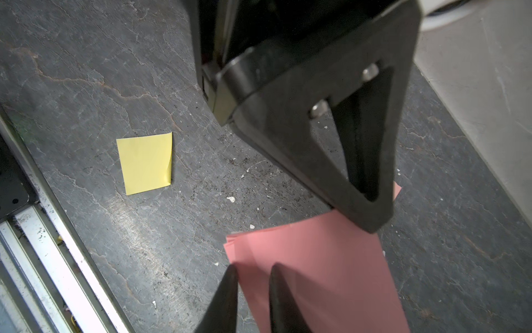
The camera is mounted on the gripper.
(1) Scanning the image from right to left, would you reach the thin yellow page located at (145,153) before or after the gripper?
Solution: after
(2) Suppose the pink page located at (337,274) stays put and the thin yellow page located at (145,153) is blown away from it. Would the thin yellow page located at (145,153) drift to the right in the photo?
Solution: no
